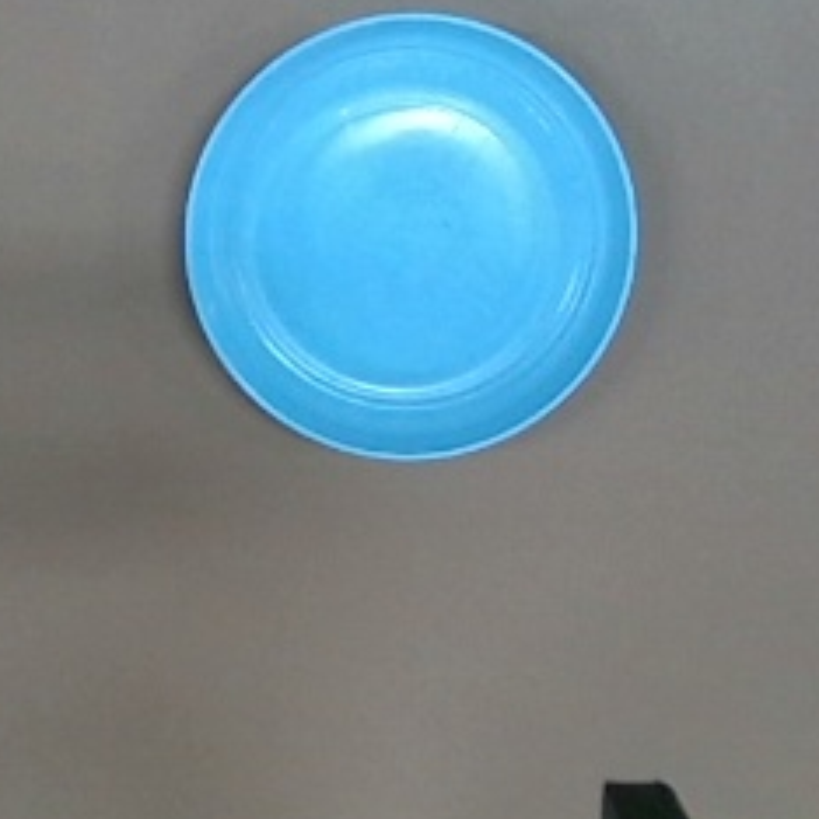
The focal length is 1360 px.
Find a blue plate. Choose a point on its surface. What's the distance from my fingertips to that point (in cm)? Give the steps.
Where the fingertips would meet: pixel (201, 810), depth ≈ 16.4 cm
Blue plate: pixel (411, 232), depth ≈ 61.5 cm
Ahead = object depth − fingertip depth = 61.5 − 16.4 = 45.1 cm
Right of the fingertips ≈ 6.5 cm
Down from the fingertips ≈ -9.8 cm
Straight-line distance = √(ahead² + right² + down²) = √(45.1² + 6.5² + (-9.8)²) = 46.6 cm
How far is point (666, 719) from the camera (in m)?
0.663
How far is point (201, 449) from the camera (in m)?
0.642
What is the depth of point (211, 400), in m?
0.637
